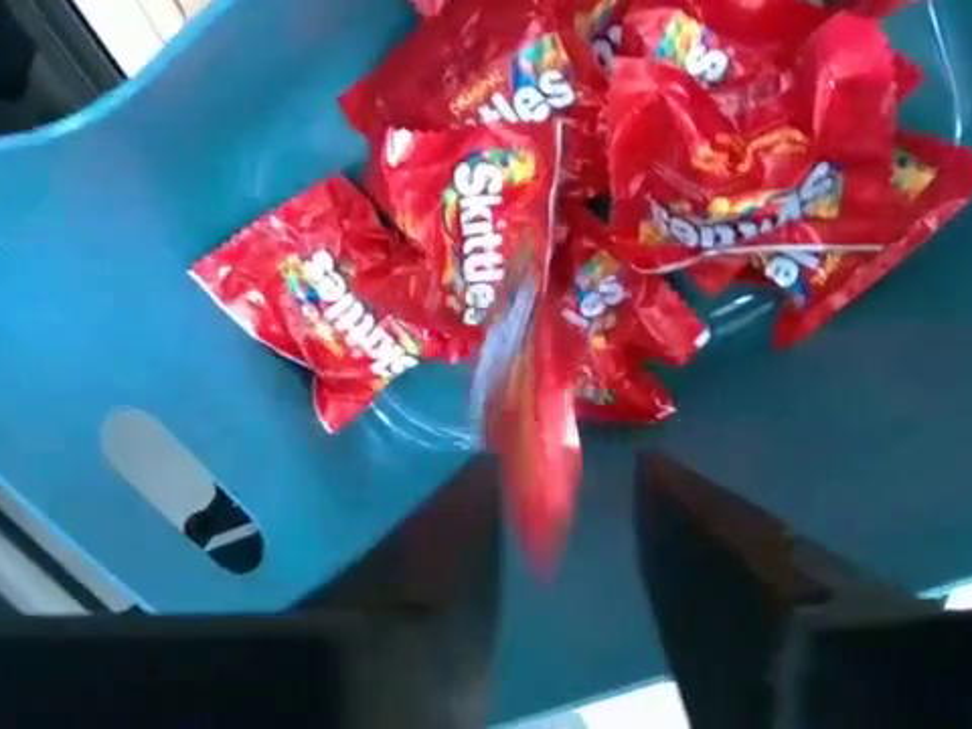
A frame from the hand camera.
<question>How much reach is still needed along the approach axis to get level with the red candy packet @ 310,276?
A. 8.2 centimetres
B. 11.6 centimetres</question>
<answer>B</answer>
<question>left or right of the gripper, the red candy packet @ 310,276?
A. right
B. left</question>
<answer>B</answer>
